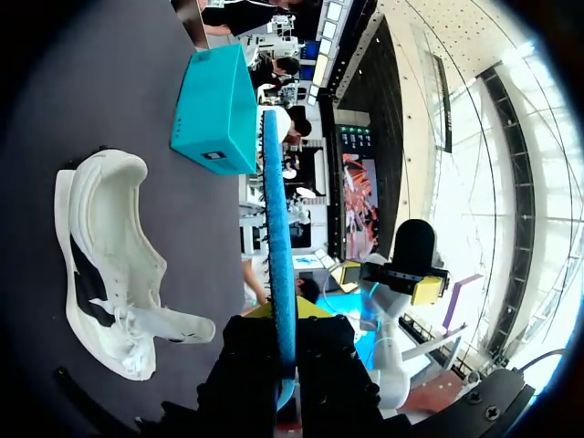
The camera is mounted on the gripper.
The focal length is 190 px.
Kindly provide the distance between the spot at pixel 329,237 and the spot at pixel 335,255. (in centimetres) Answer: 69.2 cm
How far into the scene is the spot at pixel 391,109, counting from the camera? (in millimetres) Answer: 4916 mm
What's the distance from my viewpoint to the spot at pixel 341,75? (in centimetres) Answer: 580.8 cm
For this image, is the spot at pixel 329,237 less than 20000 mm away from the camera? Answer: yes
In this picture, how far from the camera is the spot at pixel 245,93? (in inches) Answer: 22.6 in
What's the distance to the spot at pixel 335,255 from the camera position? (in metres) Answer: 7.070 m
